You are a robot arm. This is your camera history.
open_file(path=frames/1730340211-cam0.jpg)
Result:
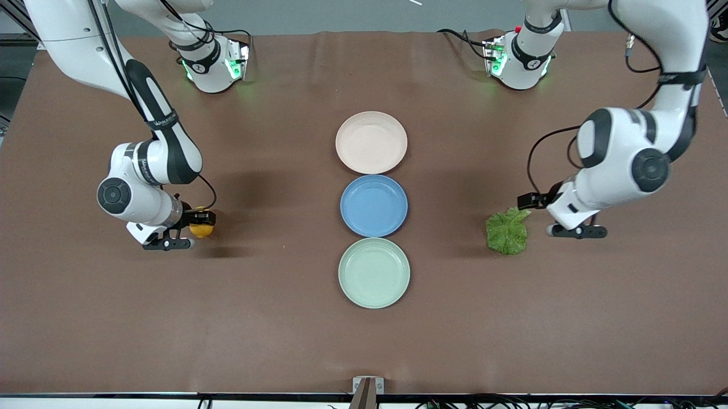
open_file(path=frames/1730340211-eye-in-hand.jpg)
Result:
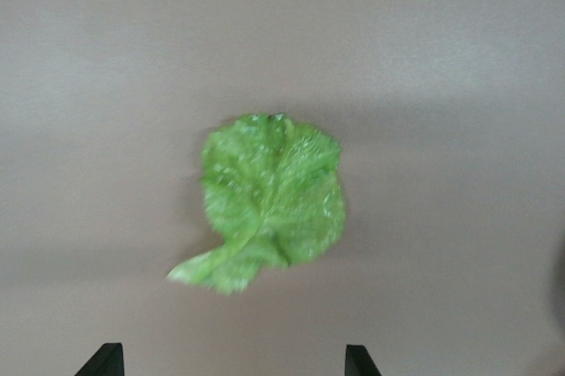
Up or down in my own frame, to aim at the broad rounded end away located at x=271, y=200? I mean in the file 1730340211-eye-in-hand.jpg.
Shift up, then it points at the broad rounded end away located at x=271, y=200.
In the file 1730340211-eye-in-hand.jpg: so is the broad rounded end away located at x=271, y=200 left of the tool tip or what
nope
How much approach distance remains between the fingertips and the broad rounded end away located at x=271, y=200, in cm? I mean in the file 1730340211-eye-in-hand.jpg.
It's 14.1cm.
